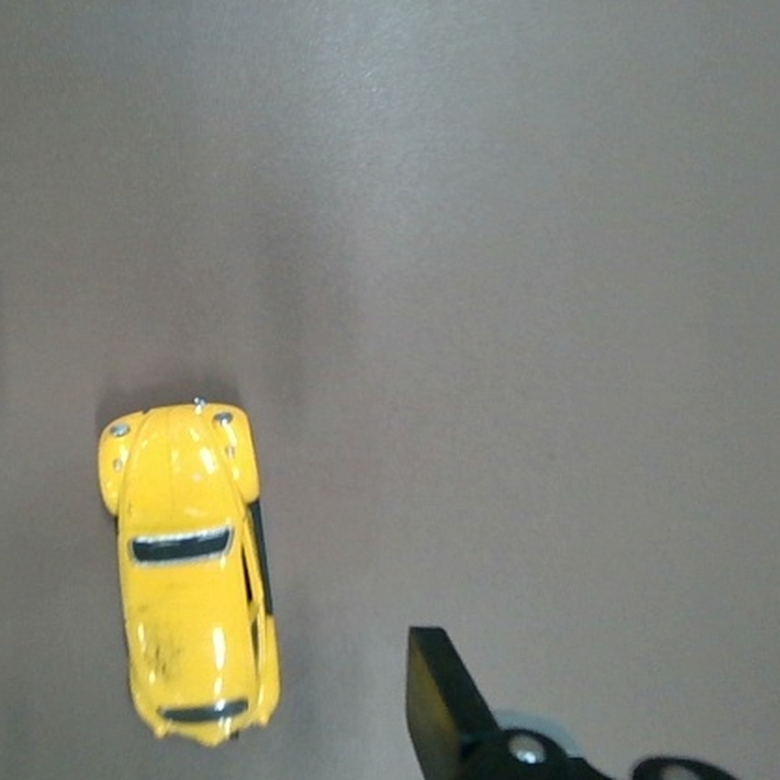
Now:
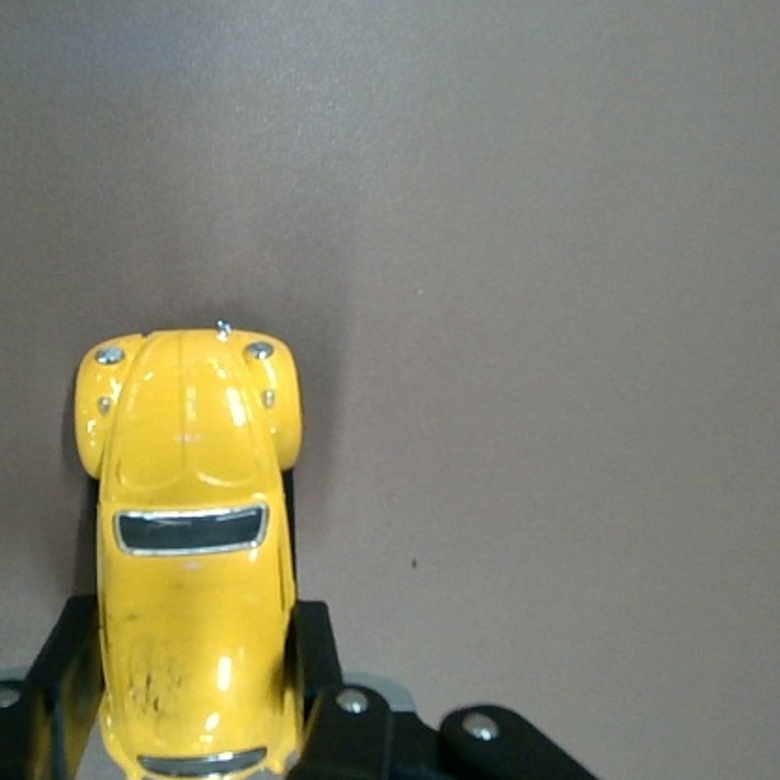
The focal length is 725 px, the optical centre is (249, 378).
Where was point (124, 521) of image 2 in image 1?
moved
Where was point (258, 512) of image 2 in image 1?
moved
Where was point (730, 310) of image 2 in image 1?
out of view
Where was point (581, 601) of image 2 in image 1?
out of view
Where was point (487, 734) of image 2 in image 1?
on the gripper
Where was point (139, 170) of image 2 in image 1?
out of view
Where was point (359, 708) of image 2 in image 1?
on the gripper
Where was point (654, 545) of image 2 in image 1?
out of view
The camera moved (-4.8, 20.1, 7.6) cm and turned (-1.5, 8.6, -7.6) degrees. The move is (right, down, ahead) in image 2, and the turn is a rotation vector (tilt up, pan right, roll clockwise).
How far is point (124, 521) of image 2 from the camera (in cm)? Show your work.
Match in image 1: it moved, so can't triangulate
Estimated depth ≈ 13.9 cm
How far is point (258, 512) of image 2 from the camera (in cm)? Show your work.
Match in image 1: it moved, so can't triangulate
Estimated depth ≈ 14.1 cm
